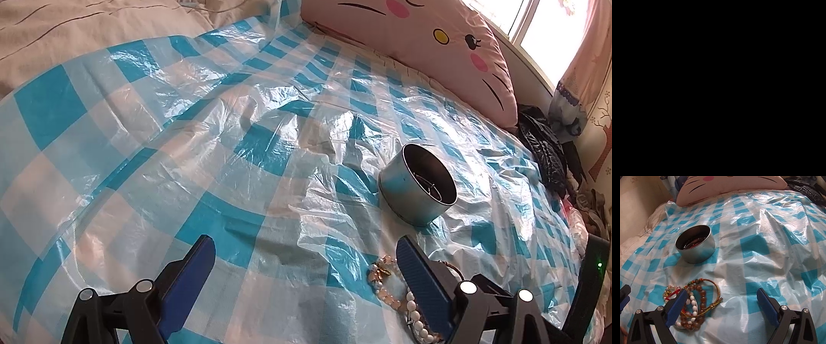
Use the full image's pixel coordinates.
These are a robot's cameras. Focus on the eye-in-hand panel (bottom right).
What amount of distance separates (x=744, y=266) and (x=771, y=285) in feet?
0.196

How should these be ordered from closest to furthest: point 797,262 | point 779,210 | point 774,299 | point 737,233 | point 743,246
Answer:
point 774,299
point 797,262
point 743,246
point 737,233
point 779,210

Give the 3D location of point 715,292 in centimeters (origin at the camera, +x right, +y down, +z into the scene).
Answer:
(-1.3, 5.3, 13.8)

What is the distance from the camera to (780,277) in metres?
0.128

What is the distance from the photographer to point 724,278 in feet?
0.506

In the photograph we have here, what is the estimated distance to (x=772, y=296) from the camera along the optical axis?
0.109m

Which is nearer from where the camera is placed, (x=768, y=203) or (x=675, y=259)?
(x=675, y=259)

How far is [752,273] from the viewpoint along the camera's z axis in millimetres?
146

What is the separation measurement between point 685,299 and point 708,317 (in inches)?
1.77

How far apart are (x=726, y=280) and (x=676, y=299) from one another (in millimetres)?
91

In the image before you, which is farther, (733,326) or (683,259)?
(683,259)

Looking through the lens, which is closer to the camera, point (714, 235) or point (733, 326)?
point (733, 326)

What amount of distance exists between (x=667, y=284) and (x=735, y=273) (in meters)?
0.158

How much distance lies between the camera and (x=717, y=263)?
185 mm

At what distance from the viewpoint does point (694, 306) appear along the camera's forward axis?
125 millimetres

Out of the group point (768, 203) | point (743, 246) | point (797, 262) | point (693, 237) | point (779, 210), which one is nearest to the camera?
point (797, 262)

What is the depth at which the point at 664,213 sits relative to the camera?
52.4cm

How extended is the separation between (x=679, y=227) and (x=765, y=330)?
500 millimetres

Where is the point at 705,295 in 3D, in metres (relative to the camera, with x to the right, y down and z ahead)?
(-0.029, 0.058, 0.139)

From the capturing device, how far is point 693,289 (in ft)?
0.486

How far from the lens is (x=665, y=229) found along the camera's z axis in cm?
46.6

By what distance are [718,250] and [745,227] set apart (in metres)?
0.094

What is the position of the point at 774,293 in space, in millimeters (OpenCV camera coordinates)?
(78, 49, 112)
